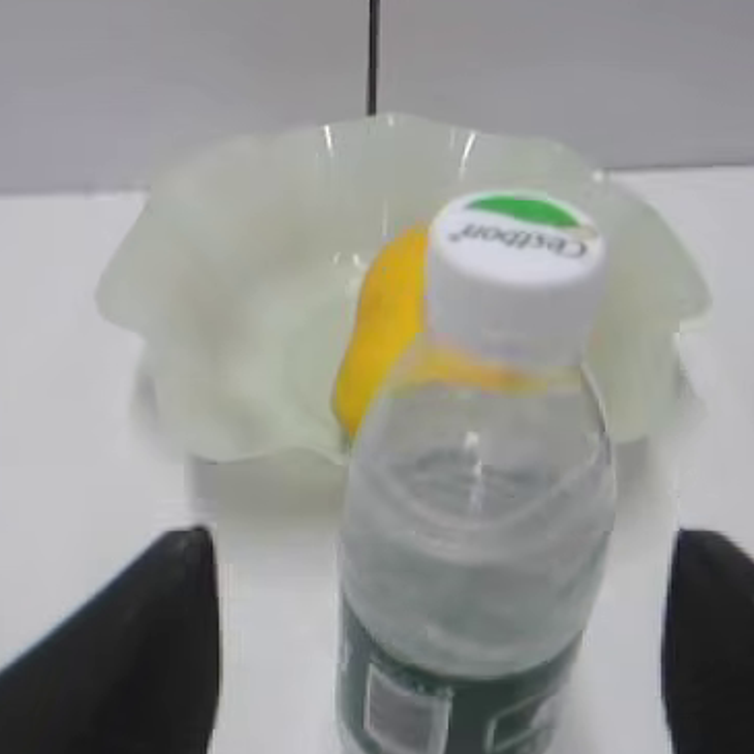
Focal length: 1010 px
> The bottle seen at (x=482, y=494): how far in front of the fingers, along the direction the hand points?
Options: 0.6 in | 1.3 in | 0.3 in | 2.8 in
2.8 in
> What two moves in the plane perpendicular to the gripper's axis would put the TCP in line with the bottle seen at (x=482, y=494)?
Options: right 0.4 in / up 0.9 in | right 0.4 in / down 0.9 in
right 0.4 in / down 0.9 in
